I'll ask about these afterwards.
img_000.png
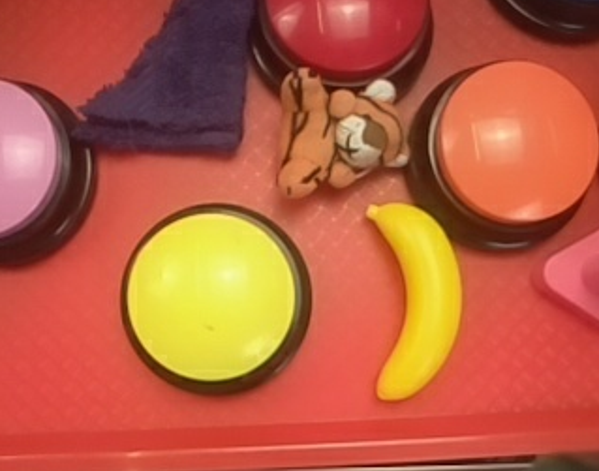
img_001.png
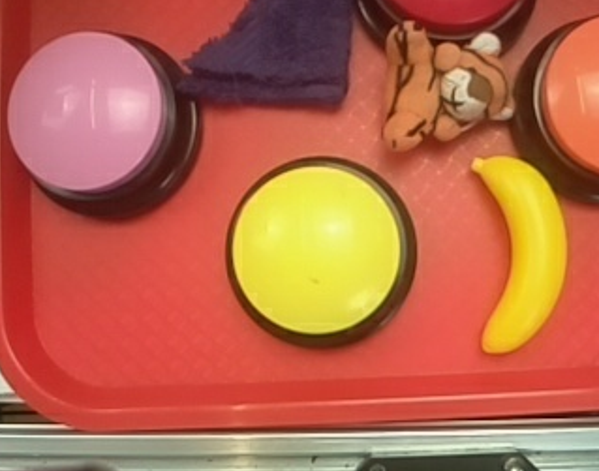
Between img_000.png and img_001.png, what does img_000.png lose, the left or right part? left
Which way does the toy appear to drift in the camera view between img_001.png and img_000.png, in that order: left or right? left
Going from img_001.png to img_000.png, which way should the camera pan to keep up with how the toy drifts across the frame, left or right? left
